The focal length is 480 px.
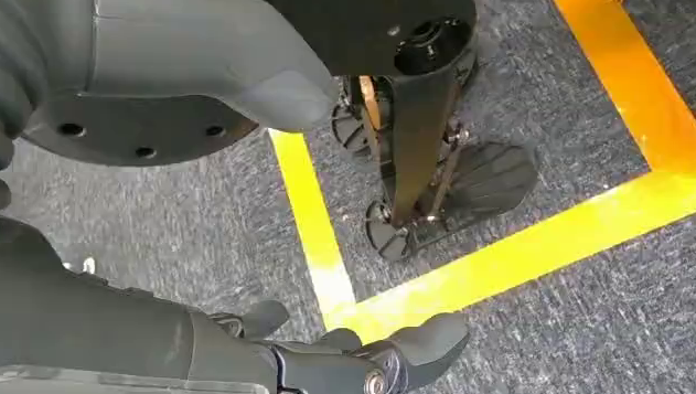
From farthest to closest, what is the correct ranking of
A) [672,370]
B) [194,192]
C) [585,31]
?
1. [194,192]
2. [585,31]
3. [672,370]

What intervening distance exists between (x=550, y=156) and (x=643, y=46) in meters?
0.170

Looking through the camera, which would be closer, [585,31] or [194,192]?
[585,31]

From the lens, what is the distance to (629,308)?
0.537 meters

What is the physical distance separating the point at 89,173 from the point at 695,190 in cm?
110.2

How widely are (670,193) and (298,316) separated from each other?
51.9cm

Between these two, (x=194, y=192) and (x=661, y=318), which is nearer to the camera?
(x=661, y=318)

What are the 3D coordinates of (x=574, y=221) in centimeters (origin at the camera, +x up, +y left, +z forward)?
(-3.0, -27.6, 58.6)

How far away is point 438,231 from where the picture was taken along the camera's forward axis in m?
0.661

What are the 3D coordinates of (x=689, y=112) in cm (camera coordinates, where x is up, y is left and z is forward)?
(9.8, -39.3, 55.5)

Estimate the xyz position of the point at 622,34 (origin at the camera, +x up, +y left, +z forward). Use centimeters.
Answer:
(20.5, -34.6, 61.0)

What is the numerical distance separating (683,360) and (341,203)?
18.59 inches

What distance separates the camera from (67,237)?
1036mm

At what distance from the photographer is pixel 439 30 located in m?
0.304

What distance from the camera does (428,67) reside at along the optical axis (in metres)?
0.321

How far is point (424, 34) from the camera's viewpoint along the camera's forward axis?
0.303 m

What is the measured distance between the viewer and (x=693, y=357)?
0.498 metres

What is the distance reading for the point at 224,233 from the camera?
2.767ft

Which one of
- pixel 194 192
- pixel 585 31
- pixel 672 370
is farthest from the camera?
pixel 194 192

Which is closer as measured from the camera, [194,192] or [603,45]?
[603,45]

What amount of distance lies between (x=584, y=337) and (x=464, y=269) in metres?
0.160

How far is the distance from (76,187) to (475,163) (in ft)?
2.933

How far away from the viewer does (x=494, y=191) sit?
635 millimetres
